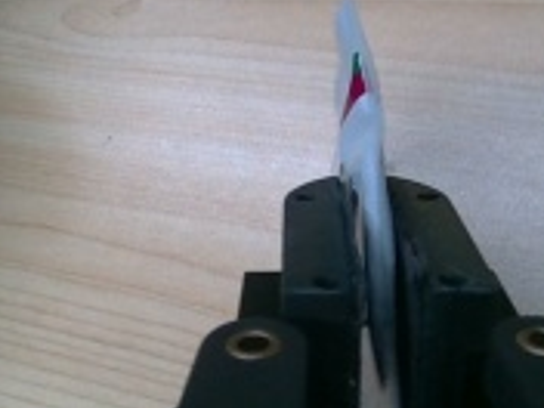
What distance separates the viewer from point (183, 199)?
0.174m

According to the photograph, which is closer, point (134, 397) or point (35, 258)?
point (134, 397)

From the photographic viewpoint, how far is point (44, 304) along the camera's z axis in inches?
6.96

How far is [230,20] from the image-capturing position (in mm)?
190

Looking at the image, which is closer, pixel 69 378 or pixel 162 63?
pixel 69 378

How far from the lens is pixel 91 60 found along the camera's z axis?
0.203 m

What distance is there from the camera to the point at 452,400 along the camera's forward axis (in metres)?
0.076

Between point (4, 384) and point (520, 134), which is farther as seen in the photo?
point (4, 384)

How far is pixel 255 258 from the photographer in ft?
0.527

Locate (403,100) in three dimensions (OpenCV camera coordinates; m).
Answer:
(0.032, -0.025, 0.162)

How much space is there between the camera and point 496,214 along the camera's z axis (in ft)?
0.474

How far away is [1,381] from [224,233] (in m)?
0.068

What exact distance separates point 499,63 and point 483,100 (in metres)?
0.010

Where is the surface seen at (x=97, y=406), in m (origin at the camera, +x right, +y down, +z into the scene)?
(-0.041, 0.047, 0.161)

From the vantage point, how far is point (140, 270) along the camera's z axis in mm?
170

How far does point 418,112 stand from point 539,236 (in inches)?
1.61

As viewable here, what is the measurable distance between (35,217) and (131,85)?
46mm
